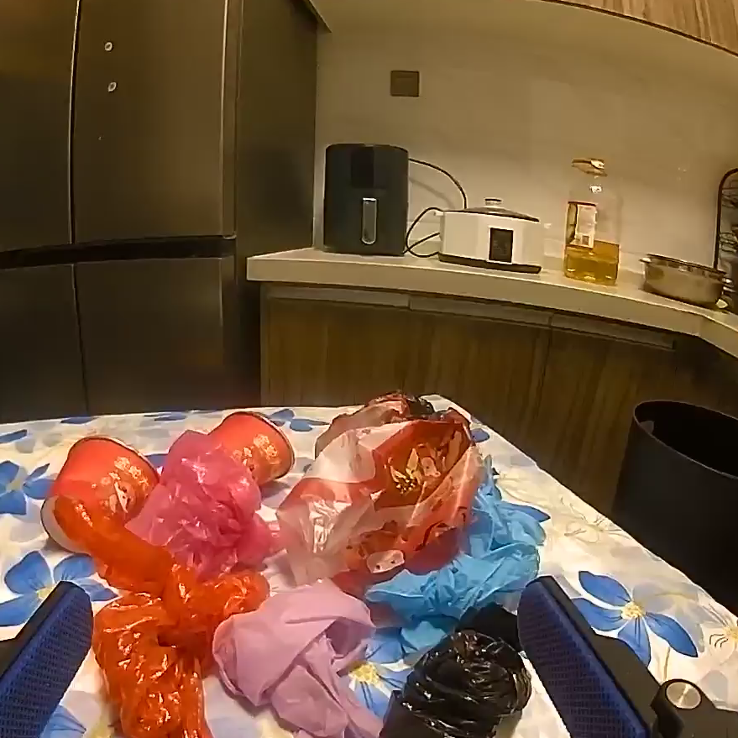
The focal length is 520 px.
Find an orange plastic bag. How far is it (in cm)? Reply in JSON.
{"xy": [155, 651], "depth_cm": 22.1}
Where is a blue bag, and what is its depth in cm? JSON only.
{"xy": [466, 567], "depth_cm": 30.4}
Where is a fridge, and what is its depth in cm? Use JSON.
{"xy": [130, 148], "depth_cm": 87.6}
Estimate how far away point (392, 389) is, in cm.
108.7
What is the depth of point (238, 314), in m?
1.04
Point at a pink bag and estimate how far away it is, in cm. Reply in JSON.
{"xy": [206, 509], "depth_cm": 31.8}
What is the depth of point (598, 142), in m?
1.17
